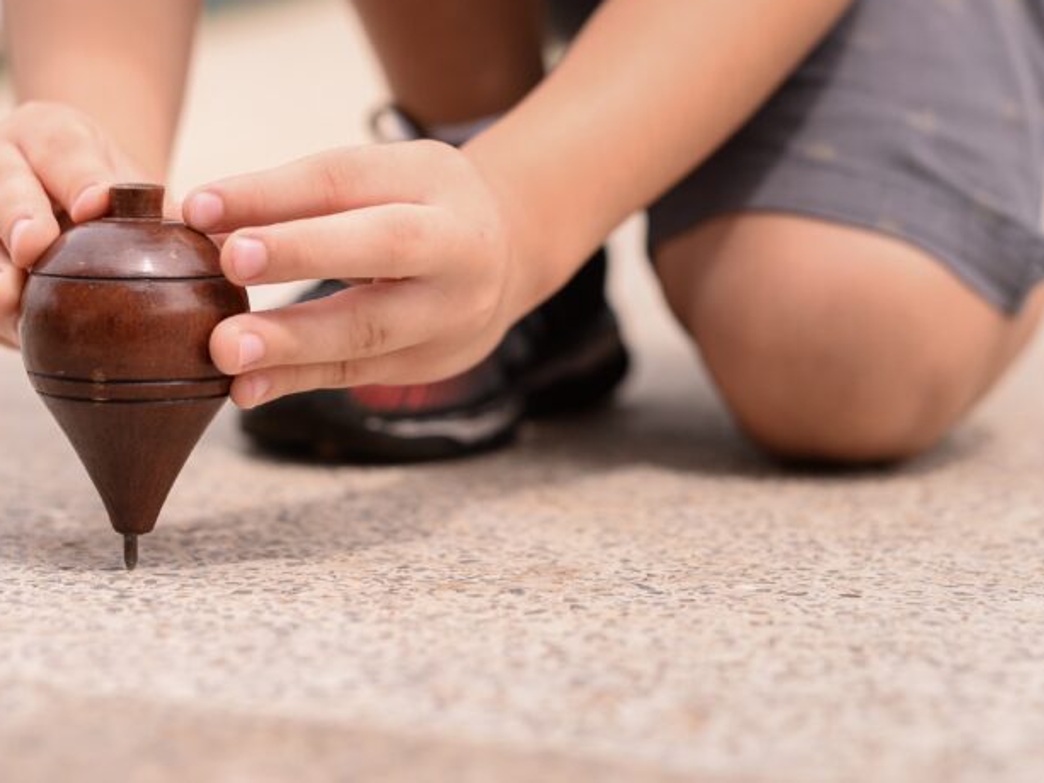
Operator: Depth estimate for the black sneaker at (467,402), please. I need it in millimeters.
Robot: about 935 mm
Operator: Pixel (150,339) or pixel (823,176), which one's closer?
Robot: pixel (150,339)
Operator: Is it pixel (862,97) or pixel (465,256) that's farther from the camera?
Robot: pixel (862,97)
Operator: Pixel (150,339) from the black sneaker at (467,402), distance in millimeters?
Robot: about 241 mm
